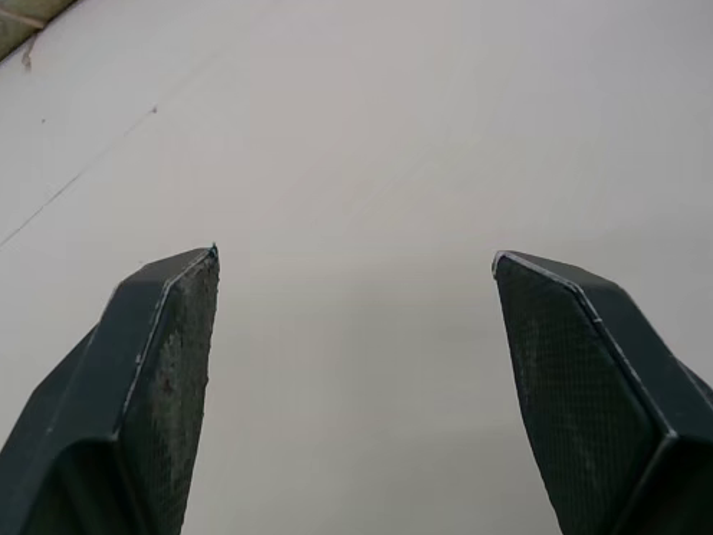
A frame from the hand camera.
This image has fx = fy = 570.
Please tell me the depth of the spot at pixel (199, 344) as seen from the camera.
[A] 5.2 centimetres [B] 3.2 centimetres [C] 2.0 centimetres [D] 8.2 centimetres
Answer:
D
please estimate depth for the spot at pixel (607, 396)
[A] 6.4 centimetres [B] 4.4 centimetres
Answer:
A
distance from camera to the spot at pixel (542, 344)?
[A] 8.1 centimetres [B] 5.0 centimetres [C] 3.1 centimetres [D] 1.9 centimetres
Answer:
A
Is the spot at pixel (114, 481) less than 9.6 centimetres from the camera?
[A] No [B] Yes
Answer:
B
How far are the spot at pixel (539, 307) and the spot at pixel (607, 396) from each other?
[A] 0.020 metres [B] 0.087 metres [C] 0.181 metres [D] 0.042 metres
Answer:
A
